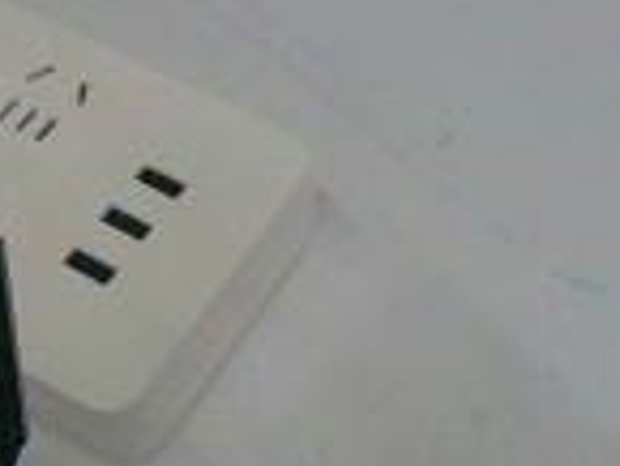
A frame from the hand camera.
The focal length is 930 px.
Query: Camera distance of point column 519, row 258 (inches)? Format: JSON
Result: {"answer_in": 9.8}
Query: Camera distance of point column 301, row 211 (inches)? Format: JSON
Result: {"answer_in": 9.3}
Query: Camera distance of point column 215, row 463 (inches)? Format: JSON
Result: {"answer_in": 8.5}
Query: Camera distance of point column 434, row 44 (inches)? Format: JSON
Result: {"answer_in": 11.6}
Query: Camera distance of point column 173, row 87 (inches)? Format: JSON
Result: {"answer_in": 9.6}
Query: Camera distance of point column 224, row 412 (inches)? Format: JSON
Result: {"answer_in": 8.8}
